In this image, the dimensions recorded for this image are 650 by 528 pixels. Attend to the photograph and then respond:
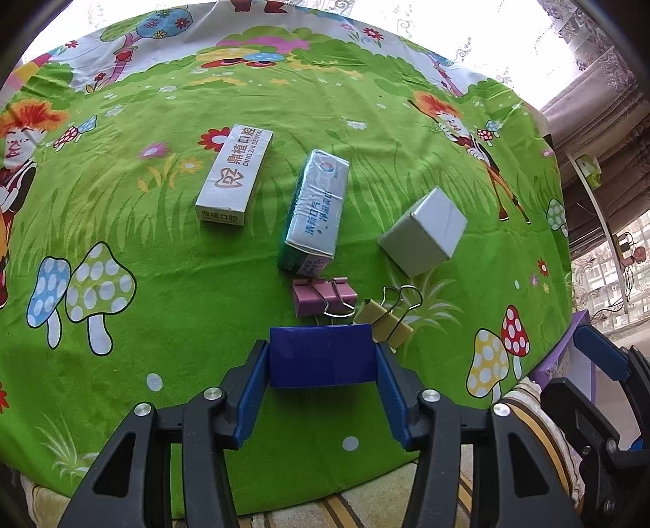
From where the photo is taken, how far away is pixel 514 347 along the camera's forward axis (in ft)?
0.591

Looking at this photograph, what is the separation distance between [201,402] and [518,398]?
0.237 m

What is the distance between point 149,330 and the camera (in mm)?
109

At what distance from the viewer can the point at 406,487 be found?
11.6cm

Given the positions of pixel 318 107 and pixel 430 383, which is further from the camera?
pixel 318 107

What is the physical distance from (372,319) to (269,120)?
18.2 centimetres

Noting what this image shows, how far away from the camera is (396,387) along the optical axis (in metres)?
0.084

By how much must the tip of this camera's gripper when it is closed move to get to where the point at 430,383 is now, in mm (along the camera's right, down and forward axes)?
(73, 33, 15)

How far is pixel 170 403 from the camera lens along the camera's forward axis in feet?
0.331

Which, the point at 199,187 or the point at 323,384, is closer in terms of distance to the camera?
the point at 323,384

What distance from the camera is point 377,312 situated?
135mm

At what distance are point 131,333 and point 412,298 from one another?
17.4cm

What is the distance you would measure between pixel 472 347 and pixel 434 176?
16.3 centimetres

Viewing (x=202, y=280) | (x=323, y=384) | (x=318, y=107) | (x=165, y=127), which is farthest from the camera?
(x=318, y=107)

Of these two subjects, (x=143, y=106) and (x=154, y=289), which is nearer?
(x=154, y=289)

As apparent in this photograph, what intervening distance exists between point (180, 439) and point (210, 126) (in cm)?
21.2

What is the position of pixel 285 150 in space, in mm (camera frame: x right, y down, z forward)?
(-27, -100, 172)

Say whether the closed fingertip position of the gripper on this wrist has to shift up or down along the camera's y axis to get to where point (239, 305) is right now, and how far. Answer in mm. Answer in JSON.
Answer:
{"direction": "up", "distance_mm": 22}

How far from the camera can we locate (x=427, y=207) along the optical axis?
13.5 centimetres

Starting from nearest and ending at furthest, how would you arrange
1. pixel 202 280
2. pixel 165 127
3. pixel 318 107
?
pixel 202 280 → pixel 165 127 → pixel 318 107

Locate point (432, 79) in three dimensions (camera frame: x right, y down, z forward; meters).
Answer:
(0.218, -0.391, 0.330)

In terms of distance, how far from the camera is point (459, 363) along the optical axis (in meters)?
0.156

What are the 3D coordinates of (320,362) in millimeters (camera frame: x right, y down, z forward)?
(0, 37, 108)

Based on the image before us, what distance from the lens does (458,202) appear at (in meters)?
0.214

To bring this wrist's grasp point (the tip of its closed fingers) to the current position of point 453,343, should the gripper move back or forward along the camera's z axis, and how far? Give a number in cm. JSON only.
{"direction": "forward", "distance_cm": 2.9}

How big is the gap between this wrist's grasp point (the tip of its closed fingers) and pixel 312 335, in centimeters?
2.3

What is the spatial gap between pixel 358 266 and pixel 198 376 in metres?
0.114
